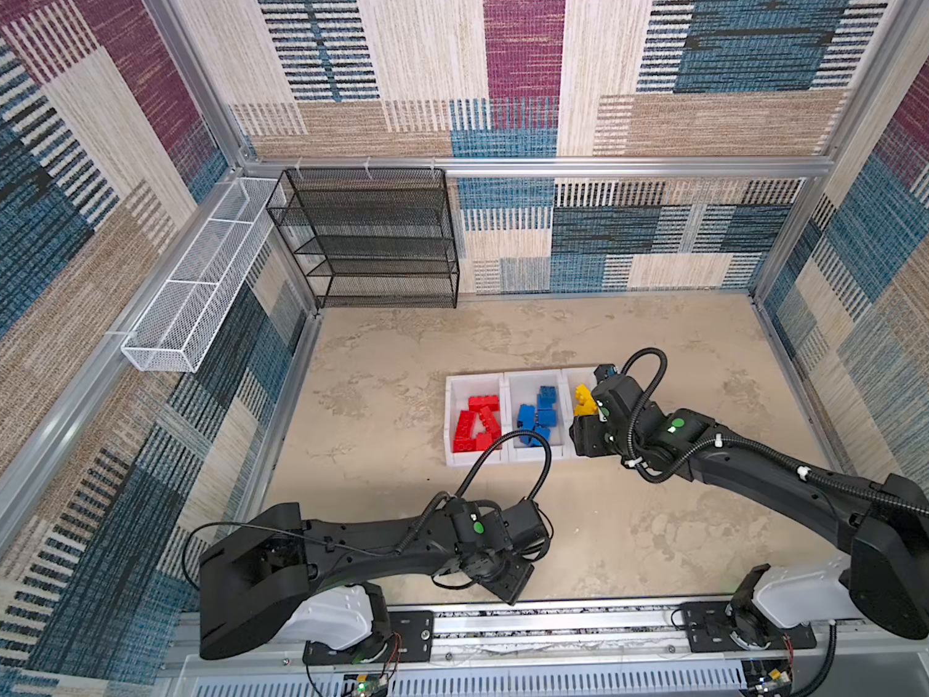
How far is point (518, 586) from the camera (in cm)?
71.7
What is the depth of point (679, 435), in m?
0.589
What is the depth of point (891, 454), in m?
0.838
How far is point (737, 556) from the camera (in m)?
0.827
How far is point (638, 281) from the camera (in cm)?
124.7
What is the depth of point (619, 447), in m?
0.697
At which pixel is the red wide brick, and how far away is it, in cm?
(476, 403), 99.4 cm
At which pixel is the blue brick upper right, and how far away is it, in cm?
(526, 421), 95.0 cm
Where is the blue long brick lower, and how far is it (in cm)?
(546, 416), 99.5 cm
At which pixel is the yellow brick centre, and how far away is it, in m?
(585, 401), 0.983 m
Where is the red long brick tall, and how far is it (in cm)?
(463, 441), 94.2 cm
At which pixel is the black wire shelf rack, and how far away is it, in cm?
(362, 237), 111.8 cm
